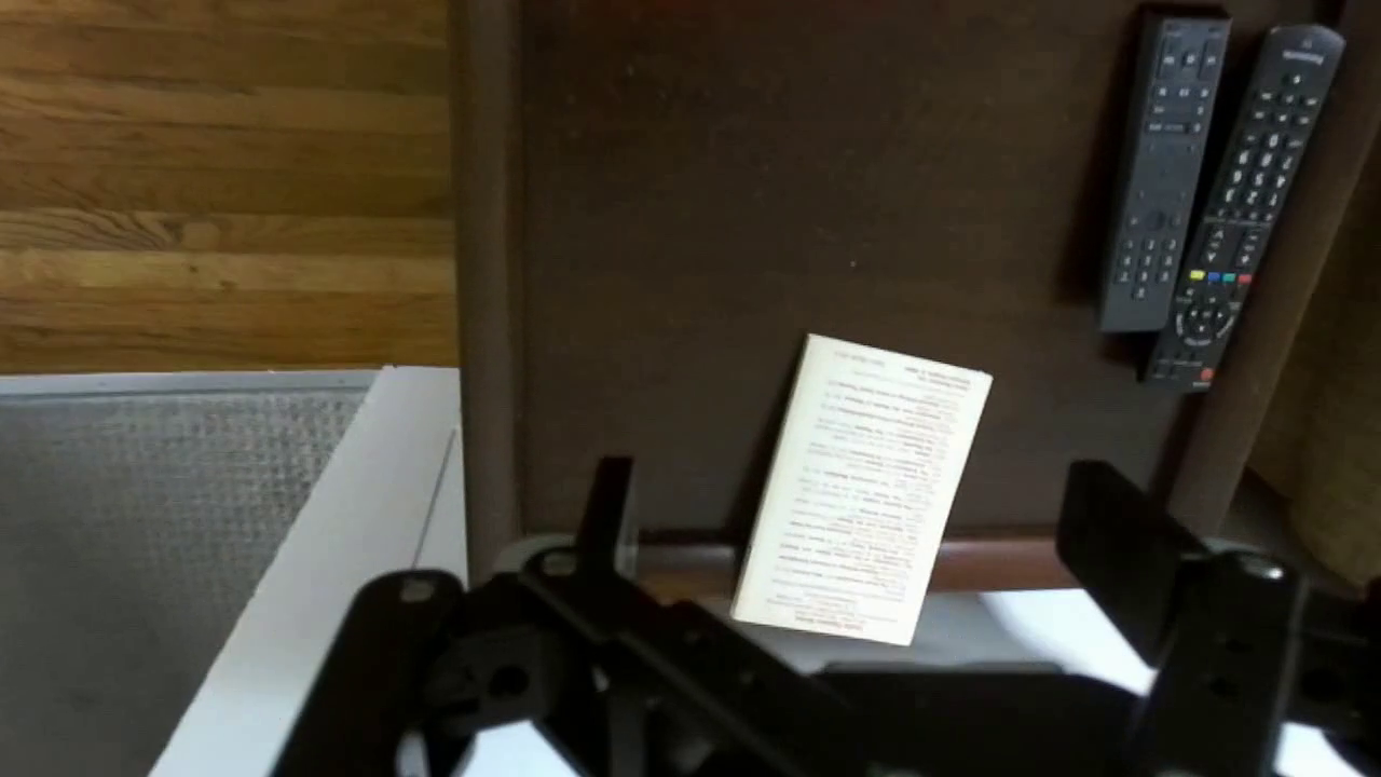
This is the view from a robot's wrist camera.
The white book length? In centimetres, please. A rough figure will do.

19 centimeters or so.

